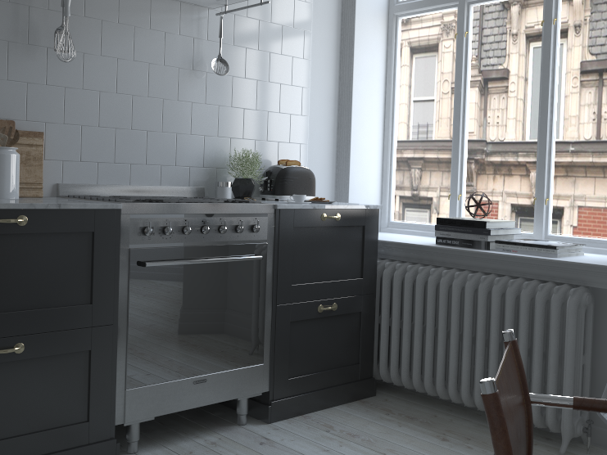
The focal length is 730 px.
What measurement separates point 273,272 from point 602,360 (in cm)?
156

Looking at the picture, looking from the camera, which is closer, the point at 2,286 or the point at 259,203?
the point at 2,286

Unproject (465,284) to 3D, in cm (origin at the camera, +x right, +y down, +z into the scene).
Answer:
(79, 28, 351)

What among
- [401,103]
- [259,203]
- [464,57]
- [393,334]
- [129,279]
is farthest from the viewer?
[401,103]

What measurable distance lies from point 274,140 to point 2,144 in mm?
1599

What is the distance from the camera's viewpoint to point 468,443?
326 cm

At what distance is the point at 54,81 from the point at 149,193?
69 centimetres

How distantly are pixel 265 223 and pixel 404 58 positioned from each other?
5.78 feet

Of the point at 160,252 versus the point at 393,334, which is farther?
the point at 393,334

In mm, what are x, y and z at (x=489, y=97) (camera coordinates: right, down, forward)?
(1061, -741, 4069)

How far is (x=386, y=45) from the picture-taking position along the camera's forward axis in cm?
459

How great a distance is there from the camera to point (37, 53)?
10.7 feet

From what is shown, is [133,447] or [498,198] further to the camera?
[498,198]

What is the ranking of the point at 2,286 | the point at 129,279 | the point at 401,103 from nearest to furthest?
the point at 2,286, the point at 129,279, the point at 401,103

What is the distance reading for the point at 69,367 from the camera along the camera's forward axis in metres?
2.82

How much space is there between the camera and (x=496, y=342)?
339 cm

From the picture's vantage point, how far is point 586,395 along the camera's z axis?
322 cm

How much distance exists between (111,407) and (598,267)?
82.3 inches

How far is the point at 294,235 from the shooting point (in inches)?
138

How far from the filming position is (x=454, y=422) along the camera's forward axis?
11.6 ft

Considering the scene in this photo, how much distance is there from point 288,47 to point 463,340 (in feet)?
6.32

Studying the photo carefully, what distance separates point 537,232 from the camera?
3.81 metres

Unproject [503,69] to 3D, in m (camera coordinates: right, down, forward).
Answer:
(1.12, -0.89, 3.99)
